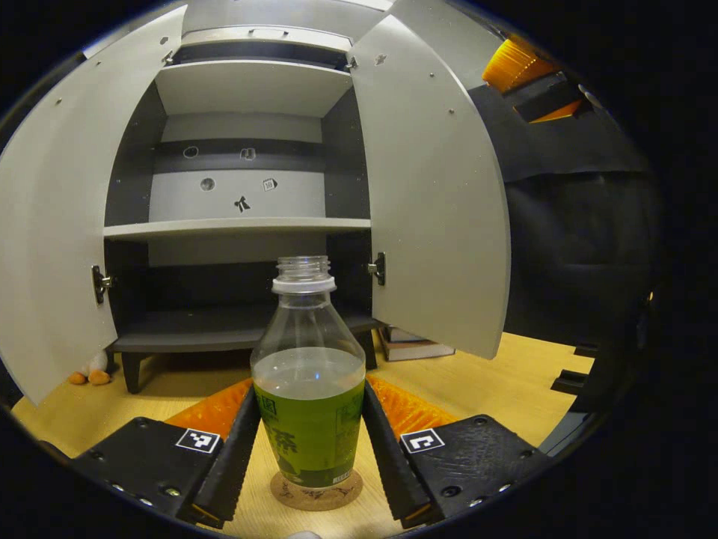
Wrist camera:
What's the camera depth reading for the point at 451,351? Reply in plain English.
The point at 451,351 has a depth from the camera of 500 millimetres.
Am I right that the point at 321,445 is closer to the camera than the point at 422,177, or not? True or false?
True
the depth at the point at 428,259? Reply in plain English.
From the viewpoint of this photo, the point at 428,259 is 310 millimetres away.
